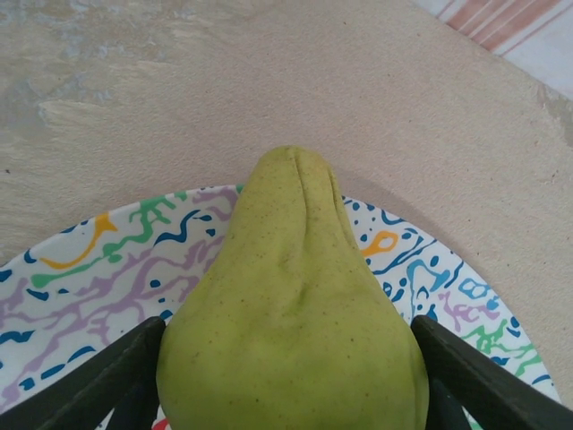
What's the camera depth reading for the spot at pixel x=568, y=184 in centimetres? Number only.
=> 17.8
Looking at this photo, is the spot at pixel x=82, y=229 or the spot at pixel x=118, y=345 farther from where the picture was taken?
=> spot at pixel x=82, y=229
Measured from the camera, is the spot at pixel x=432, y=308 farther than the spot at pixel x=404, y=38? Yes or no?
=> no
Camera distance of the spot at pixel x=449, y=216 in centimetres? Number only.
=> 15.7
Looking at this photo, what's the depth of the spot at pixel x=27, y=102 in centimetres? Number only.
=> 12.0
